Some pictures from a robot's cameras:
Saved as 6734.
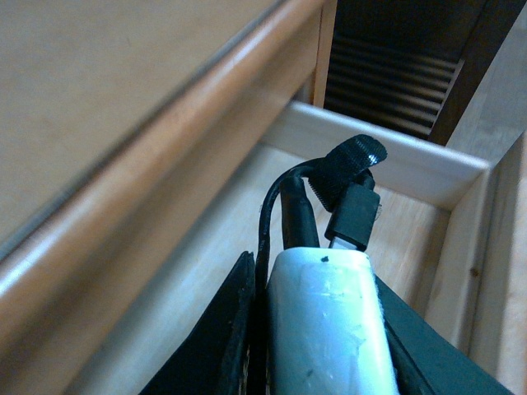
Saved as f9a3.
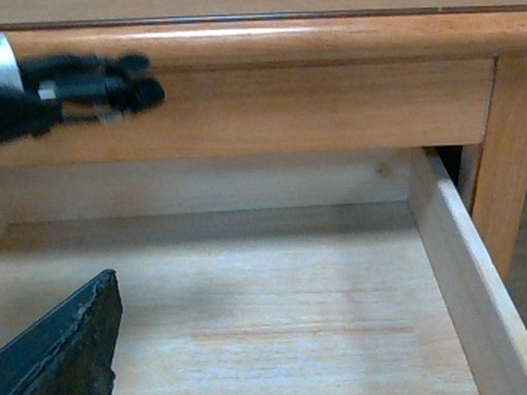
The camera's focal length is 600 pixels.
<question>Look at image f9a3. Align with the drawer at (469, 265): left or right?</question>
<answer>right</answer>
